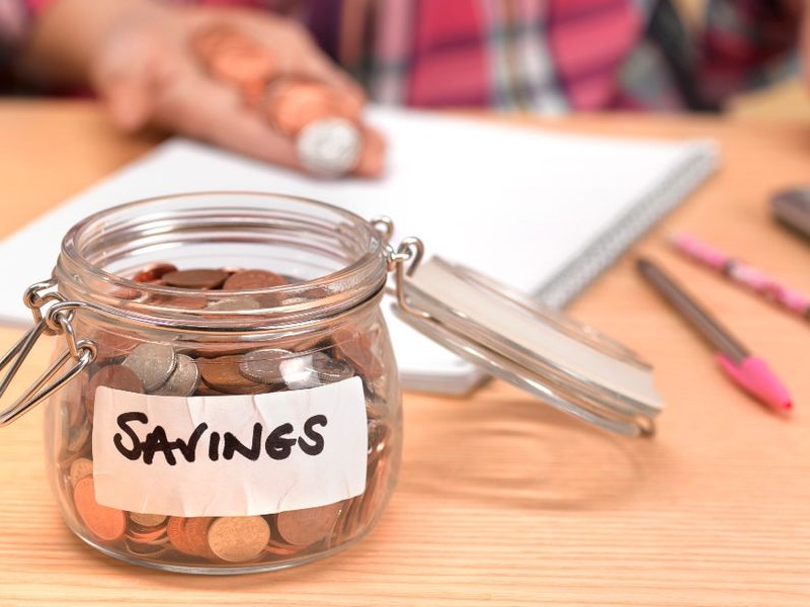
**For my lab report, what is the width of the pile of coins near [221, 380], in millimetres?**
Approximately 90 mm.

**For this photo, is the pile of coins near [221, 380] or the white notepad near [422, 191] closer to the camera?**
The pile of coins is nearer.

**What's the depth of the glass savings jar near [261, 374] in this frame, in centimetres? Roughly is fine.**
The camera is 47 cm from the glass savings jar near [261, 374].

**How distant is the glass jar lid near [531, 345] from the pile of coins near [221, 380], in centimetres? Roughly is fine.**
They're about 9 cm apart.

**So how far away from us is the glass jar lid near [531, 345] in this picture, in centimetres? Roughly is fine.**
Depth: 51 cm.

